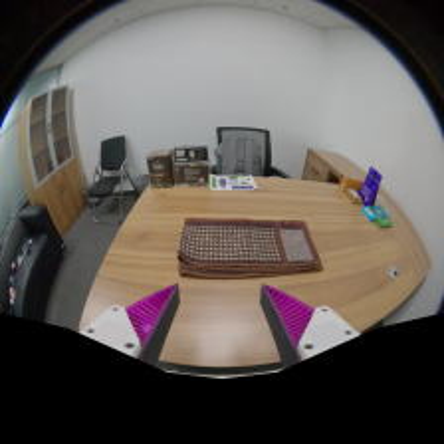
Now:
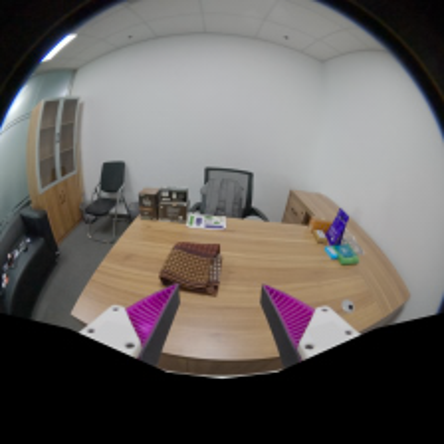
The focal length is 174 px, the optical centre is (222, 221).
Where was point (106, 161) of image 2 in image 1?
[104, 139]
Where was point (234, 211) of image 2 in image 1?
[255, 171]
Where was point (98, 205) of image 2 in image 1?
[101, 185]
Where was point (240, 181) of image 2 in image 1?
[257, 139]
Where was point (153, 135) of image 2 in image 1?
[153, 103]
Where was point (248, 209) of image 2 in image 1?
[268, 169]
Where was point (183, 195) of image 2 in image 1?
[202, 152]
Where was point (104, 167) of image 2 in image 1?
[102, 145]
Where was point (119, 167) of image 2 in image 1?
[120, 142]
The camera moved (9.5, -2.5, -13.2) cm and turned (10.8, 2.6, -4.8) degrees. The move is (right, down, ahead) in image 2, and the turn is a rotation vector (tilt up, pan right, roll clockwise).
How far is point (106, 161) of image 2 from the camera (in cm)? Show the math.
Same point in image 1: (104, 139)
Lens distortion: too large to triangulate
Depth by eye: about 175.6 cm
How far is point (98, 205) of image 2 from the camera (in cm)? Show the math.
Same point in image 1: (101, 185)
Lens distortion: too large to triangulate
Depth by eye: about 163.9 cm
